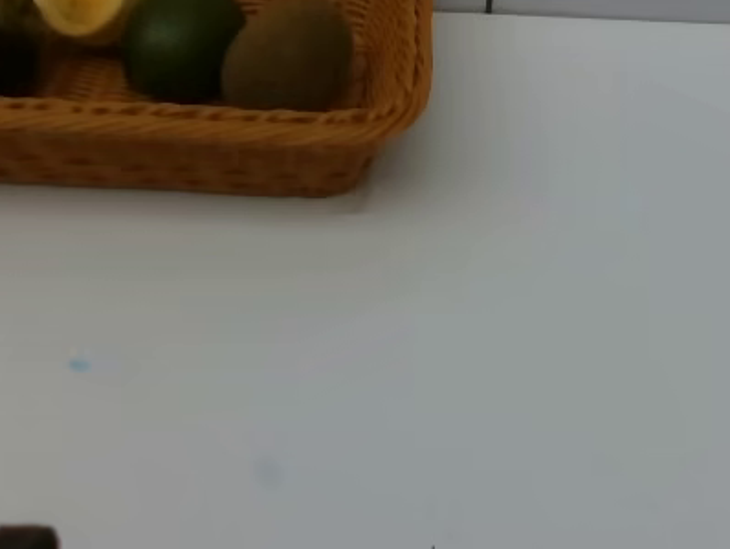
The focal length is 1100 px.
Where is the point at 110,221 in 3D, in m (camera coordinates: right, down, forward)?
(-0.122, -0.026, 0.542)

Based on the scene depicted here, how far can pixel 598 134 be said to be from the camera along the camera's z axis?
1.921ft

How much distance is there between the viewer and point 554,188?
55.7 cm

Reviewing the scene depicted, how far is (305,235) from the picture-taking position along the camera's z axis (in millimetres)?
535

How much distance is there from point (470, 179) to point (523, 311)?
9.2 cm

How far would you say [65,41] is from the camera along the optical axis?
0.621m

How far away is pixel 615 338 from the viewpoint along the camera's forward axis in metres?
0.488

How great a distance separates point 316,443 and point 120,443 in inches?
3.11

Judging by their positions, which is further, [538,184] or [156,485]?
[538,184]

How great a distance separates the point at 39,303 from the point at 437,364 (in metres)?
0.181

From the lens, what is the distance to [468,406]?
463 millimetres

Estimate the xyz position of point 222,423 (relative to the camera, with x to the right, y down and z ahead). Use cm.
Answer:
(-5.9, 6.1, 45.9)

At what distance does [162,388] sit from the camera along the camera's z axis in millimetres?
472

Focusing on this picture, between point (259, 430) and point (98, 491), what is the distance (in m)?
0.067

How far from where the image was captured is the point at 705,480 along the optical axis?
43.7 centimetres

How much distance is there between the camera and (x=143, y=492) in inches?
17.18

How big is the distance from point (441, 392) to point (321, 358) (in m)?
0.055

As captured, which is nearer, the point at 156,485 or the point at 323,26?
the point at 156,485

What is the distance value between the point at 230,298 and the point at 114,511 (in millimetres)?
116

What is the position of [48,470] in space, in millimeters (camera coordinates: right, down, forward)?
(-125, 78, 444)

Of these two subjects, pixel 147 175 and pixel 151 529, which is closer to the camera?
pixel 151 529
